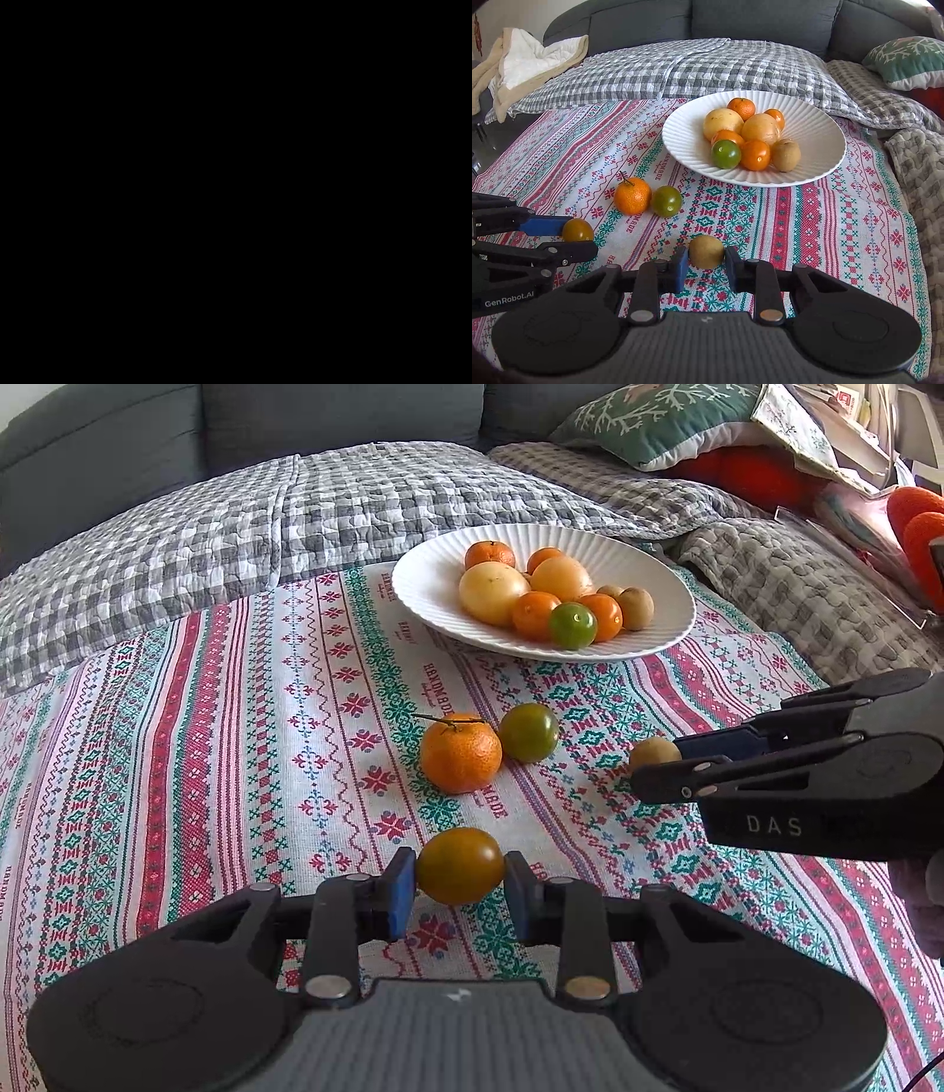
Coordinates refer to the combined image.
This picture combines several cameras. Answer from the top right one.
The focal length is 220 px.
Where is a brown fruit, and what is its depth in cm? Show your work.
Location: (706, 251)
Opposite edges: (705, 235), (705, 269)
Size in pixels = 269 - 235 = 34 px
True size ~ 2.3 cm
Depth = focal length * true size / size in pixels = 220 * 2.3 / 34 = 14.9 cm
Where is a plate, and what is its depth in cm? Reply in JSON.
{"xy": [678, 136], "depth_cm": 23.9}
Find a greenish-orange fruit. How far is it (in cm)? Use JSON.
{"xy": [577, 229], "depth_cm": 16.0}
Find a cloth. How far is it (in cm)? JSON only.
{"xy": [856, 221], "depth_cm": 17.3}
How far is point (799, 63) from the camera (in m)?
0.402
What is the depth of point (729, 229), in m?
0.193
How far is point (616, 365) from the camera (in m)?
0.036
